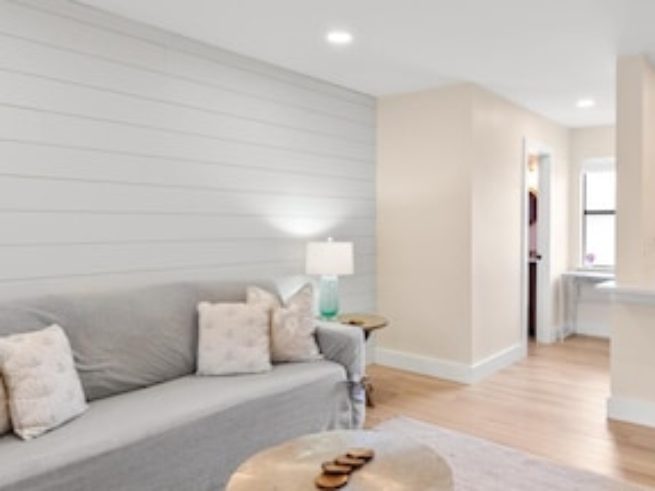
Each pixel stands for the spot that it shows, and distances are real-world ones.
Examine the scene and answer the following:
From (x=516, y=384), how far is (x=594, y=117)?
3126 millimetres

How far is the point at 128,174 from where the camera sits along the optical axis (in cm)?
358

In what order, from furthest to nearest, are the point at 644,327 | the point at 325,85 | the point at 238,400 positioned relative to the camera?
1. the point at 325,85
2. the point at 644,327
3. the point at 238,400

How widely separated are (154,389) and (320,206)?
2117mm

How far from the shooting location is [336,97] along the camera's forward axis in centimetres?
481

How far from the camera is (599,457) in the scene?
9.72ft

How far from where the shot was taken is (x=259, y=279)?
423cm

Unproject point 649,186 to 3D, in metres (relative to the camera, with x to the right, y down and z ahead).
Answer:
(2.29, -0.42, 3.51)

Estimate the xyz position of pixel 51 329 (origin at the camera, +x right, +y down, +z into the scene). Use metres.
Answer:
(-1.24, 0.40, 2.82)

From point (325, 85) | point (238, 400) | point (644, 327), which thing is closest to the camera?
point (238, 400)

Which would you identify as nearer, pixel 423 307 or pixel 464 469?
pixel 464 469

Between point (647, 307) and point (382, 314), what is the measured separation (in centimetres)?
241

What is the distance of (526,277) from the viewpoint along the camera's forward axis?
5.30 m

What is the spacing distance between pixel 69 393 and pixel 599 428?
122 inches

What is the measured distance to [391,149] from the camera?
5063 millimetres

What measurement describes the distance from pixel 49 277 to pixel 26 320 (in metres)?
0.38

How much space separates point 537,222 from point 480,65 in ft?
8.58

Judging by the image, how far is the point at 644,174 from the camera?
344 centimetres

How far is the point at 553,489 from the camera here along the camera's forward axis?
2.64 meters

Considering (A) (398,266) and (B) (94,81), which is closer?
(B) (94,81)

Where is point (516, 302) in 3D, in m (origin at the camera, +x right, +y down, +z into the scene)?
(1.94, 0.58, 5.22)

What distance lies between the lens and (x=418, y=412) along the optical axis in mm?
3876

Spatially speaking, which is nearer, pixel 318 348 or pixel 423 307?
pixel 318 348
